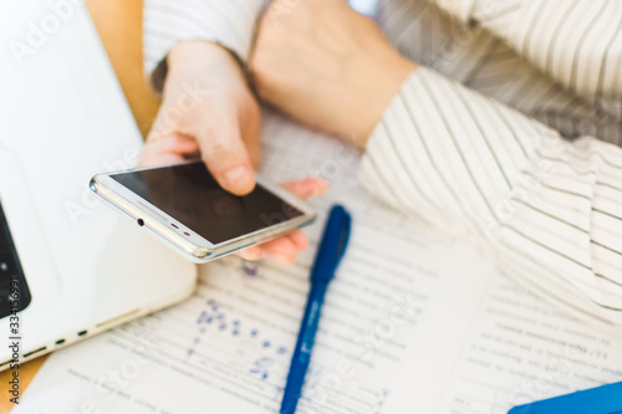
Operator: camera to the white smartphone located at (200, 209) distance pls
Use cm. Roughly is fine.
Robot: ~46 cm
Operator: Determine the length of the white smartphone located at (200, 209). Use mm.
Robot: ~132 mm
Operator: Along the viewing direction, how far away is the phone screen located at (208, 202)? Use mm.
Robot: ~473 mm
